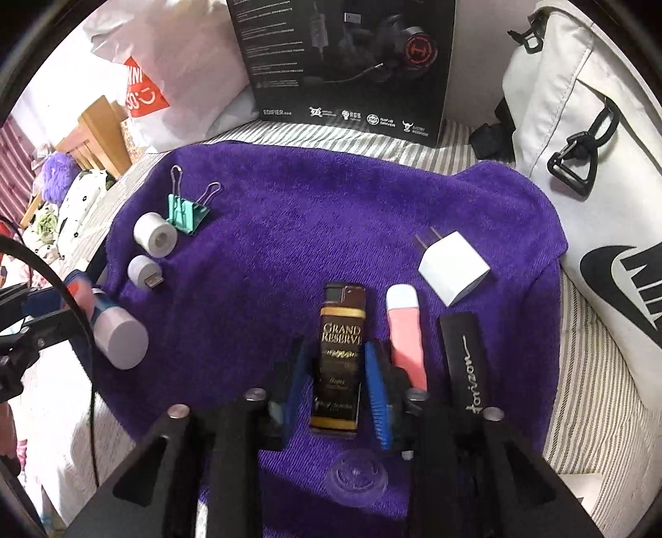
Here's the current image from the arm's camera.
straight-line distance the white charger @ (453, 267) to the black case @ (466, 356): 1.8 inches
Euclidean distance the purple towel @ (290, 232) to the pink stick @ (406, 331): 3.9 inches
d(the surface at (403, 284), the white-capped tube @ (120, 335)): 7.0 inches
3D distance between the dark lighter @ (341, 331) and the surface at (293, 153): 5.0 inches
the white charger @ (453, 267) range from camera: 4.6 inches
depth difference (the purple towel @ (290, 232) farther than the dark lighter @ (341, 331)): 1.8 inches
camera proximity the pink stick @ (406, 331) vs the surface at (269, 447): The surface at (269, 447)
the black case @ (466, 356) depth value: 4.3 inches
